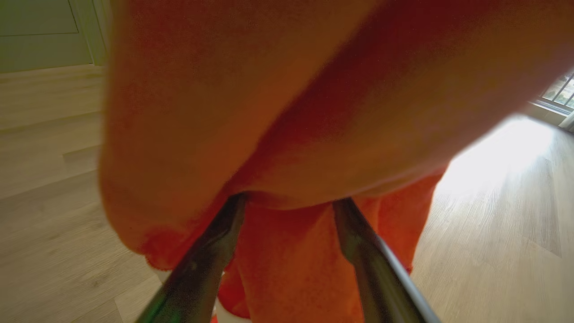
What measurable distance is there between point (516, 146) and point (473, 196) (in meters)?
1.277

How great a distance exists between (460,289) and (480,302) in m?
0.061

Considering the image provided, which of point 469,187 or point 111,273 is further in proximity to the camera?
point 469,187

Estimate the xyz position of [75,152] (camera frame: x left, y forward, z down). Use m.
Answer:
(0.891, 0.909, -0.036)

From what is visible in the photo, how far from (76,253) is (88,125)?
0.778 meters

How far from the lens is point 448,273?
0.719 meters

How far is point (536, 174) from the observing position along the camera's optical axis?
1.431 metres

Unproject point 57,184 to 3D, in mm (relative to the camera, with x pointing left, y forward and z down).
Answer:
(812, 756, 85)

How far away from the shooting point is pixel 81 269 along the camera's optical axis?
549 mm

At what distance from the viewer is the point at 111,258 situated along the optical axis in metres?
0.587

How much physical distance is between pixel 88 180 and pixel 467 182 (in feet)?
5.862

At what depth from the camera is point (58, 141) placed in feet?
3.097

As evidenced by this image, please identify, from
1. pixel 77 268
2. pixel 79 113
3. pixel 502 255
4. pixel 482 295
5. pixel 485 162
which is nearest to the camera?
pixel 77 268

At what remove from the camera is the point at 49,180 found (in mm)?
767

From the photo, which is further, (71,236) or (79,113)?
(79,113)

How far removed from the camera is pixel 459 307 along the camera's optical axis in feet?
2.066

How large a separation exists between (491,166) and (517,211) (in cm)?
45.6

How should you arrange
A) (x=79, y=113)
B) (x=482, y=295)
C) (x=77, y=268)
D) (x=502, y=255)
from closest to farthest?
(x=77, y=268)
(x=482, y=295)
(x=502, y=255)
(x=79, y=113)

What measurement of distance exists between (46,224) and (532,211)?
2.027 m

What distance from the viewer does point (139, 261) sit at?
593mm

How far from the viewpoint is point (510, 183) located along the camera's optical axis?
1274 millimetres

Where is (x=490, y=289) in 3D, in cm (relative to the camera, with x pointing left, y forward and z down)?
(-66.7, 69.0, 42.0)

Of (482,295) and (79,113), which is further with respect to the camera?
(79,113)
